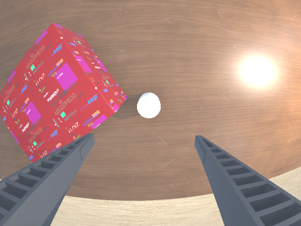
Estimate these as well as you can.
(1) What's the range from the camera to the box at pixel (57, 93)?
(a) 675 mm
(b) 331 mm
(c) 80 mm
(d) 163 mm
Solution: d
(2) Seen from the camera, which is farther off, the point at (36, 15) or the point at (75, 130)?
(a) the point at (36, 15)
(b) the point at (75, 130)
Solution: a
(3) Determine whether the point at (226, 63) or the point at (162, 194) is closer to the camera.
(a) the point at (226, 63)
(b) the point at (162, 194)
Solution: a
(4) What's the depth to the cylinder at pixel (148, 105)?
(a) 138 mm
(b) 239 mm
(c) 414 mm
Solution: b
